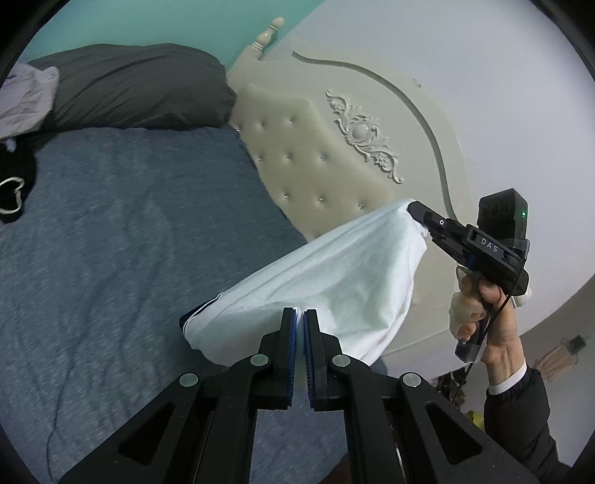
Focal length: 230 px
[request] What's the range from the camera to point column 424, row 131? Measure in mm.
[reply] Maybe 504 millimetres.
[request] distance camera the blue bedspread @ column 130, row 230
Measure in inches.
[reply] Somewhere near 16.7 inches.
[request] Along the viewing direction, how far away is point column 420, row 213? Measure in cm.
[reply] Point column 420, row 213 sits about 20.6 centimetres away.
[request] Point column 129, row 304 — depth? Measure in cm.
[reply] That's 35.2 centimetres.
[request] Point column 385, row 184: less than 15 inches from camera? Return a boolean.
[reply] false
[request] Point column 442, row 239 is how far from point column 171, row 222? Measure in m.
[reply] Estimated: 0.578 metres.
